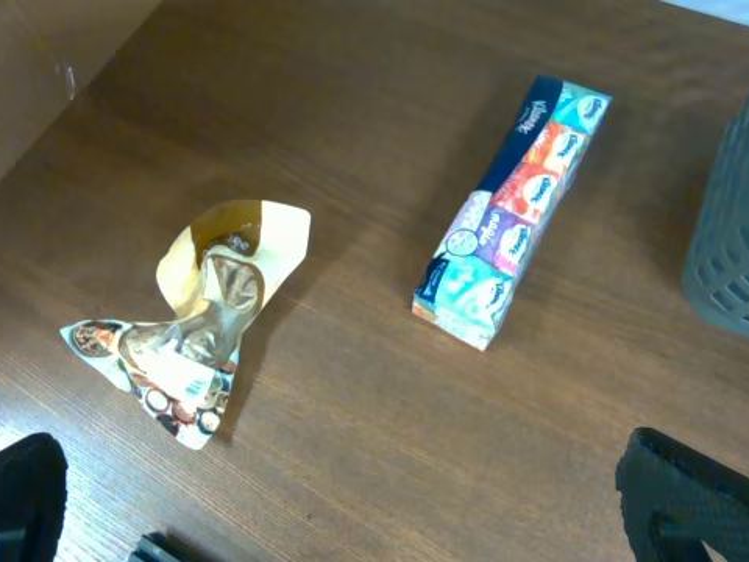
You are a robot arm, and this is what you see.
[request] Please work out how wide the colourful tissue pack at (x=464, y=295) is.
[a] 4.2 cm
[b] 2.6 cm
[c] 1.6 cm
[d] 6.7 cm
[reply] [d] 6.7 cm
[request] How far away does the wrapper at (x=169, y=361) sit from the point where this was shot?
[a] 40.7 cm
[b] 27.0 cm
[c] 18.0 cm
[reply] [a] 40.7 cm
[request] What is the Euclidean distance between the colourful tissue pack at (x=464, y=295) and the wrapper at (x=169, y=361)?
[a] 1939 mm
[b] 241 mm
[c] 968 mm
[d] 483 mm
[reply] [b] 241 mm
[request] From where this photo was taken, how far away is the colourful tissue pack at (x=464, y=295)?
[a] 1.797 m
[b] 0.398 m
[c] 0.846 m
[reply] [b] 0.398 m
